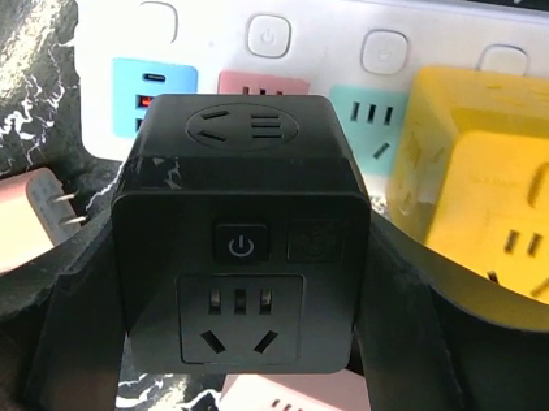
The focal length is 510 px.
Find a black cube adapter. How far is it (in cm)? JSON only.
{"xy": [241, 206], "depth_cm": 10.9}
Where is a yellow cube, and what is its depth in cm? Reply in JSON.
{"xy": [524, 180], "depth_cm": 13.3}
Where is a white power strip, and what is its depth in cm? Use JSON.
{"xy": [163, 27], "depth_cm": 18.9}
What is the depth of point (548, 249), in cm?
14.0
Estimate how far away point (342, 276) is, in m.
0.117
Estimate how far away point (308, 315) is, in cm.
12.1
